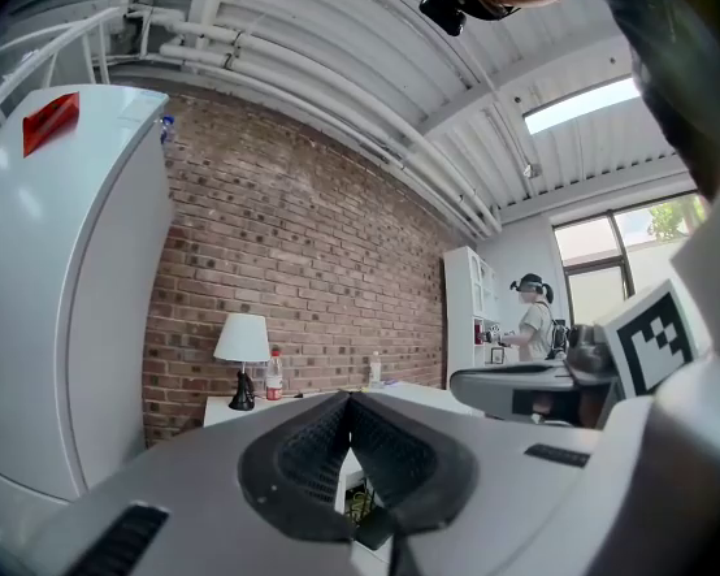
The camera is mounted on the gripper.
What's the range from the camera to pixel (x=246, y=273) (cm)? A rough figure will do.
82 centimeters
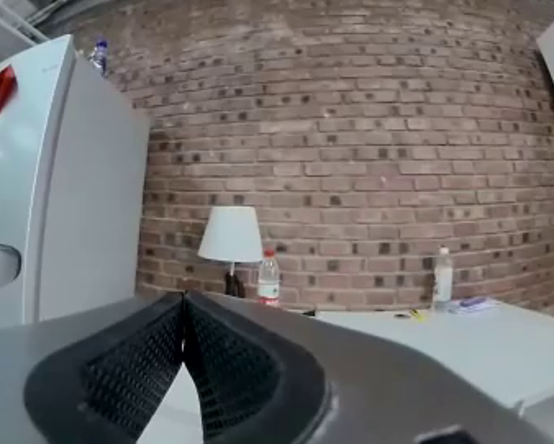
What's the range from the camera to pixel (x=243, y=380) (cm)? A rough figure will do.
8 centimeters
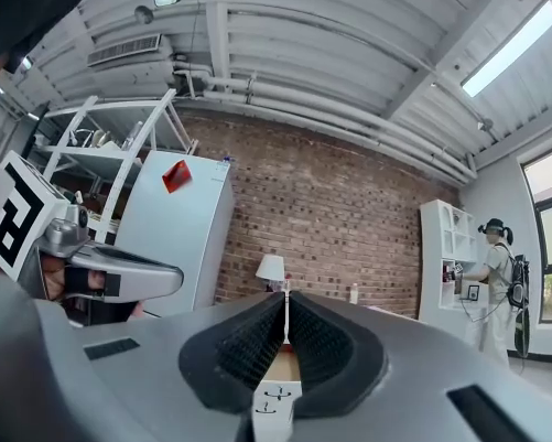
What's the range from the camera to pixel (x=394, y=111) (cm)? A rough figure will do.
132 centimeters
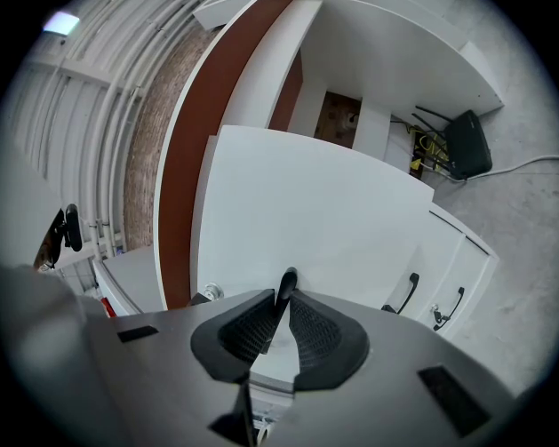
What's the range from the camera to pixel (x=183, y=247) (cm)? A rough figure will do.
19 centimeters
